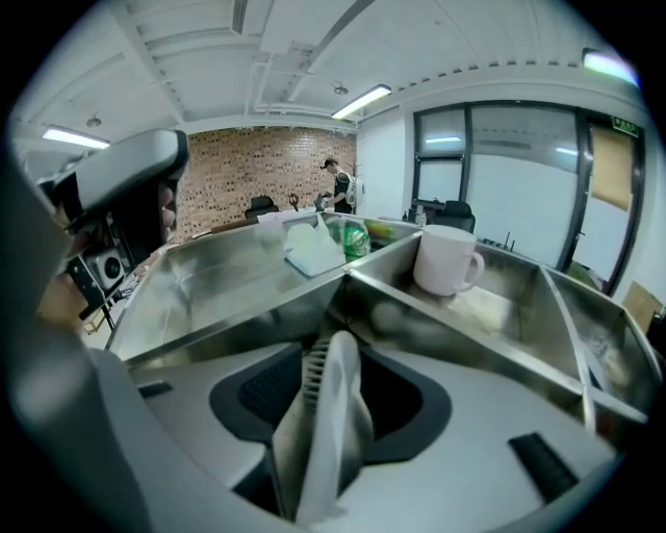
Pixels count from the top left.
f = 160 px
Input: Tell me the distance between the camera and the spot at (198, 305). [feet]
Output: 0.7 ft.
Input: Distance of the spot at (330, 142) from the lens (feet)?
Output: 10.0 ft.
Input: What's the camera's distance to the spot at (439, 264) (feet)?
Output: 0.7 ft.
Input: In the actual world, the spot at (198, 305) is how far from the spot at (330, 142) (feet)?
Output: 13.3 ft.
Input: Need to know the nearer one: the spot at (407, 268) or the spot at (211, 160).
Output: The spot at (407, 268).
